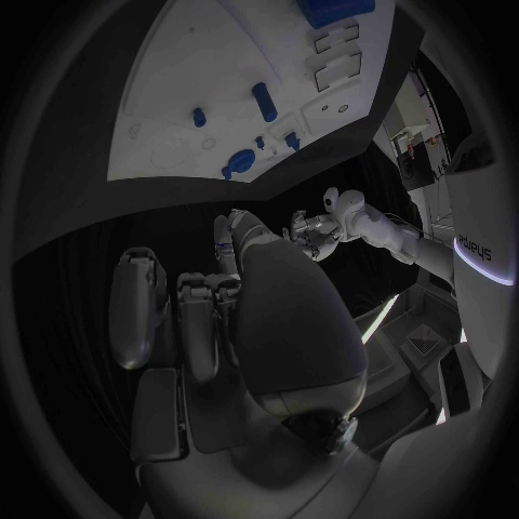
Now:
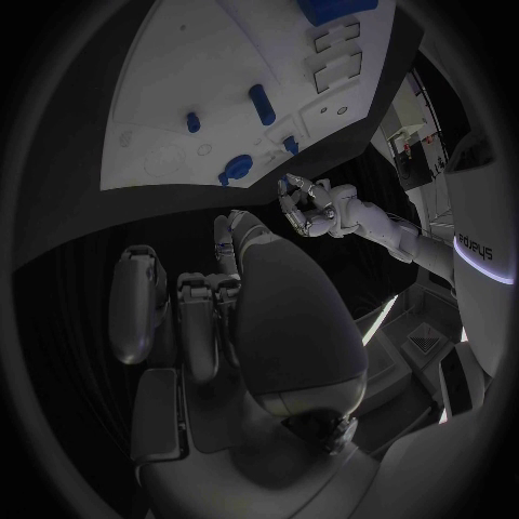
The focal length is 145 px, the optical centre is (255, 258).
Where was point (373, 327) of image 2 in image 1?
[373, 325]
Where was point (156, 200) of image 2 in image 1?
[160, 192]
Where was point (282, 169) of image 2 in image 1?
[284, 165]
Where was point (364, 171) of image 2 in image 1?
[367, 170]
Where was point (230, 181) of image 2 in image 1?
[233, 174]
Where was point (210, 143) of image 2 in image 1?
[214, 137]
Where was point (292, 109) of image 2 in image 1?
[294, 107]
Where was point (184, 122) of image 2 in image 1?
[190, 117]
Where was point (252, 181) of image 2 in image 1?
[254, 175]
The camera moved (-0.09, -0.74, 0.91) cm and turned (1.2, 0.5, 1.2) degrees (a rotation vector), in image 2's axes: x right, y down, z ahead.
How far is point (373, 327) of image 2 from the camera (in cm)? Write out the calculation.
Same point in image 1: (373, 325)
Lens distortion: too large to triangulate
Estimated depth: about 119.7 cm
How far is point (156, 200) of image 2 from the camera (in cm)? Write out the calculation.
Same point in image 1: (160, 192)
Lens distortion: too large to triangulate
Estimated depth: about 24.9 cm
